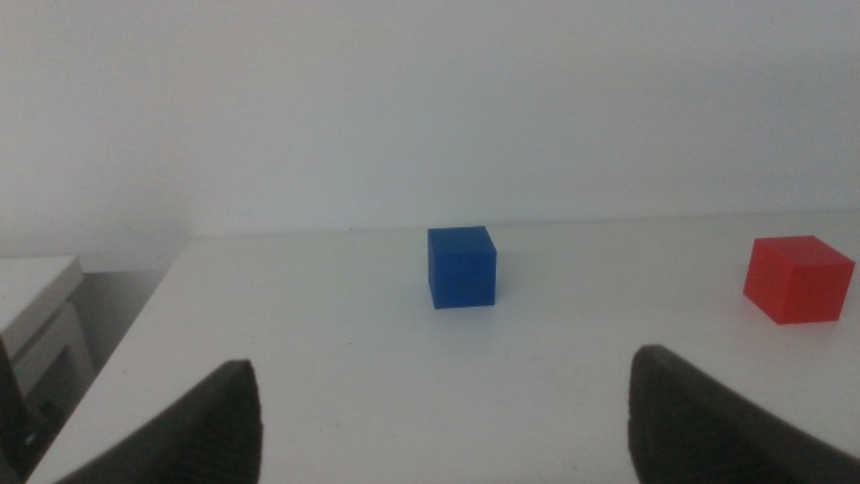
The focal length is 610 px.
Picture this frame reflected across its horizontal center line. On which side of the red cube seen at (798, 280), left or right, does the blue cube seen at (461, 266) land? Left.
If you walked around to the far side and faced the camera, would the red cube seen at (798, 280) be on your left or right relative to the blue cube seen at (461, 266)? Left.
